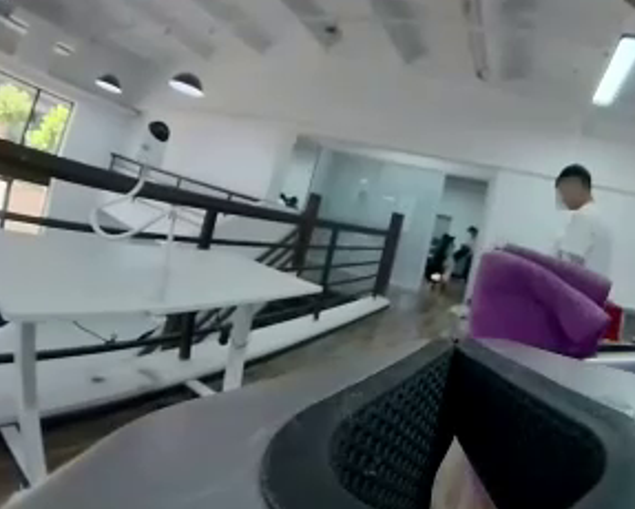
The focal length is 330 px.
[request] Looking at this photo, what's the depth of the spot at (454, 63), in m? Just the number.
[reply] 4.347
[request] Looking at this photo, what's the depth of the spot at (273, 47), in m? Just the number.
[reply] 6.172
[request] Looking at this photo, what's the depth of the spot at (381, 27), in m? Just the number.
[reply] 4.128
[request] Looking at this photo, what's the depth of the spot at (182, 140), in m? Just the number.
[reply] 7.414
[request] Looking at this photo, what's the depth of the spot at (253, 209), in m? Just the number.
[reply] 2.263
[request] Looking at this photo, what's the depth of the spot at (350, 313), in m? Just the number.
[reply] 4.116
